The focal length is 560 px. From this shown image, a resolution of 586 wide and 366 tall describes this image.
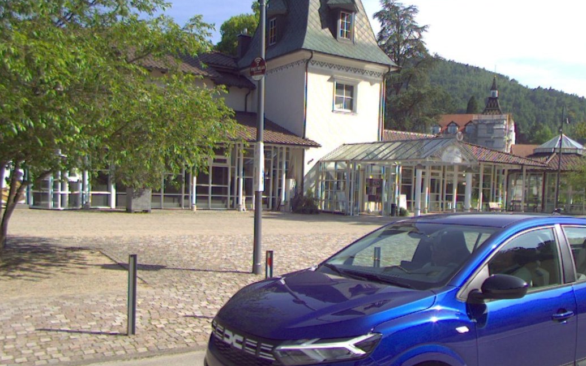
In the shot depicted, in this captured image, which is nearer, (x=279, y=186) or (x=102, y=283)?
(x=102, y=283)

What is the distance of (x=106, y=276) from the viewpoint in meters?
9.06

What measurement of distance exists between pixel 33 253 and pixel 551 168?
4196cm

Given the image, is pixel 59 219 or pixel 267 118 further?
pixel 267 118

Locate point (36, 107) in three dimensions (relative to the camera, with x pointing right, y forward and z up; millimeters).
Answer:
(-3579, 7815, 1001)

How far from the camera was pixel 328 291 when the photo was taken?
3860mm

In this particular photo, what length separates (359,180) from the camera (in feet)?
103

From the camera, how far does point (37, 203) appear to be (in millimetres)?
22065

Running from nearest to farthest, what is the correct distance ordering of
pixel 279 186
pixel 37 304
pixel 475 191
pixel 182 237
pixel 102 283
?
pixel 37 304 → pixel 102 283 → pixel 182 237 → pixel 279 186 → pixel 475 191

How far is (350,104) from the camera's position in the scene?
31006mm

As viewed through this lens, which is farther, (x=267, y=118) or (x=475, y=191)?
(x=475, y=191)

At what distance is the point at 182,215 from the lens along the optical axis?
20.5 m

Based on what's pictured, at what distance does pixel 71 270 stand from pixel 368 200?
23.9 metres

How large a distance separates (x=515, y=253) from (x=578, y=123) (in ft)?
191

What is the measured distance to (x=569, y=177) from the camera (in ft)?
120

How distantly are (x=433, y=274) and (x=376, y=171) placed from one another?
28225 millimetres

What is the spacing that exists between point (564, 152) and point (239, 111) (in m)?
28.2

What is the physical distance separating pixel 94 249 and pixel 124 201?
1141 cm

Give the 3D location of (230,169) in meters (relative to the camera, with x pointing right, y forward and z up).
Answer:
(-3.11, 27.90, 0.61)

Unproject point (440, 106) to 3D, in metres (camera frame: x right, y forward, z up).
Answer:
(15.07, 57.61, 7.54)

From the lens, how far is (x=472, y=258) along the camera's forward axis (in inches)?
197

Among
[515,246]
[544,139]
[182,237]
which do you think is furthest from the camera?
[544,139]

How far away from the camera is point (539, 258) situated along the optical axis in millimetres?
4532
